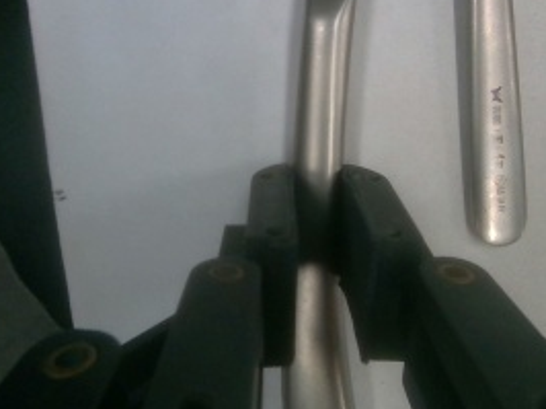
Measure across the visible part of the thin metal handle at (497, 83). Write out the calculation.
True size: about 1.1 cm
Edge pixels: (472, 84), (518, 83)
Size in pixels = sqrt((518 - 472)^2 + (84 - 83)^2) = 46 px
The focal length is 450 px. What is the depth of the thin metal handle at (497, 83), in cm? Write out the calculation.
Distance from the camera = focal length * true size / size in pixels = 450 * 1.1 / 46 = 10.8 cm
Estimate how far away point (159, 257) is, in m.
0.114
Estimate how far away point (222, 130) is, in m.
0.110
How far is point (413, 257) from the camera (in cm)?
6.8
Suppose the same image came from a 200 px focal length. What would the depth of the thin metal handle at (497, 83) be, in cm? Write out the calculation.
Distance from the camera = focal length * true size / size in pixels = 200 * 1.1 / 46 = 4.8 cm
